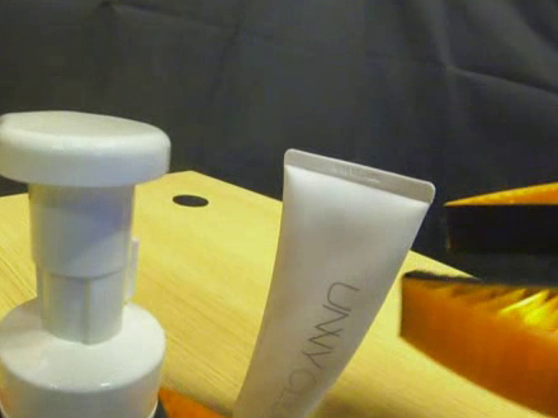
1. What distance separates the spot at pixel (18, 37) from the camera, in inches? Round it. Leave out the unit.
15
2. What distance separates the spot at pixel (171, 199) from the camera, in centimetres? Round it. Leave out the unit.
64
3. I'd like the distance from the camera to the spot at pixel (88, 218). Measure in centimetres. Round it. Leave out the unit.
7
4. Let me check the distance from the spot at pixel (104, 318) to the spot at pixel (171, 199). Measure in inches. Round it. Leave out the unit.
23
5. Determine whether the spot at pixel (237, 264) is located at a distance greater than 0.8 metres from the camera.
No
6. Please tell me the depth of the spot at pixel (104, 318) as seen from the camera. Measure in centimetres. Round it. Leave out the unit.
8
